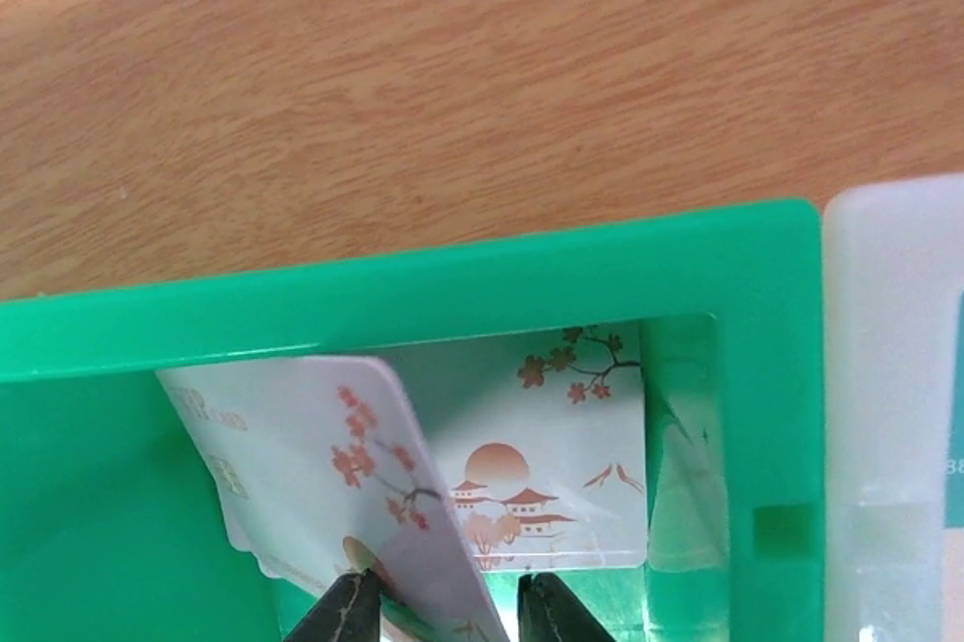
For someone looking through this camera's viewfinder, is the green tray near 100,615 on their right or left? left
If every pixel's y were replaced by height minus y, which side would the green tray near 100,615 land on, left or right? left
